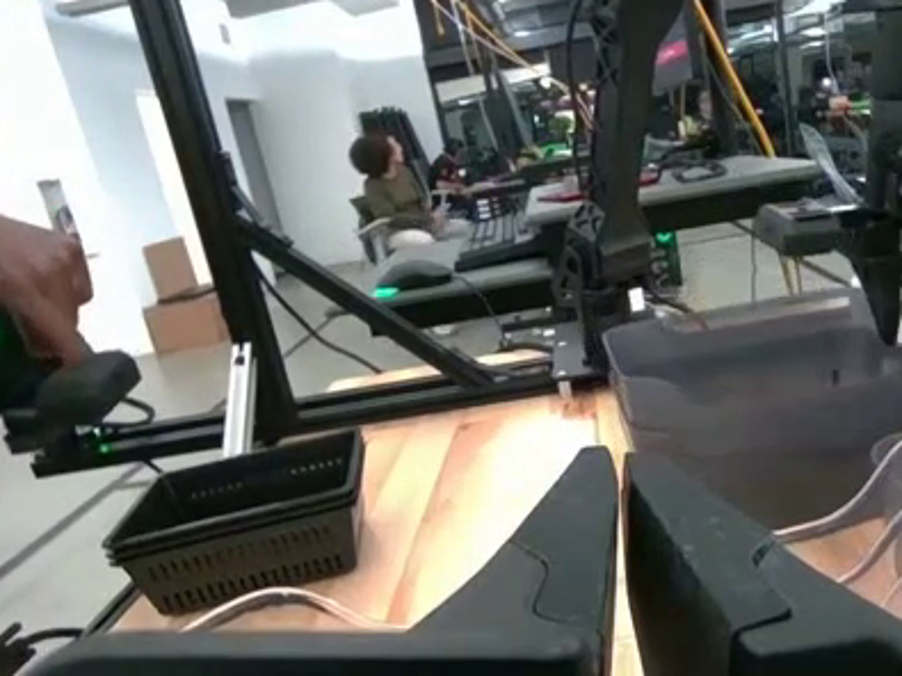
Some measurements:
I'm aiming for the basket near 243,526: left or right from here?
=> left
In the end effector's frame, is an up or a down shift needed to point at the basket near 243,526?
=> down
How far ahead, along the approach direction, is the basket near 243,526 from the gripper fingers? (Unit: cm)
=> approximately 31cm
